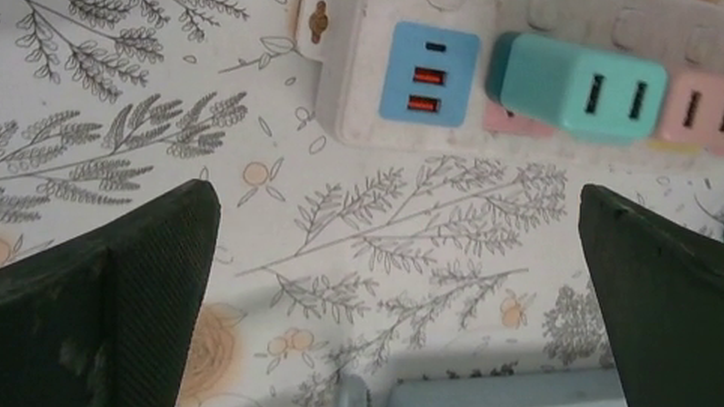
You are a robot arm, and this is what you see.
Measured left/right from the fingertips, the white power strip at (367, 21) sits 1.0 centimetres to the left.
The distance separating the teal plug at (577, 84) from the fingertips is 6.7 centimetres.
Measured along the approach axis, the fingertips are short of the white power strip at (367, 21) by 6.6 centimetres.
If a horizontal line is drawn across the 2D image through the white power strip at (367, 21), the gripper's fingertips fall below it.
